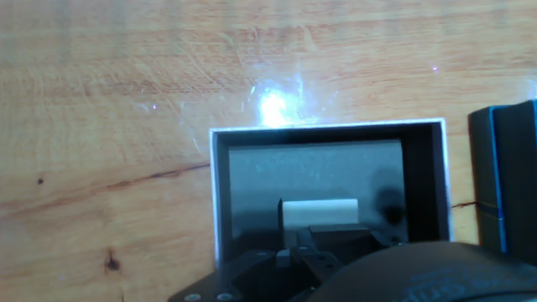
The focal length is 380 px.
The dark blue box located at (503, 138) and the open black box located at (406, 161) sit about 6.8 cm from each other.
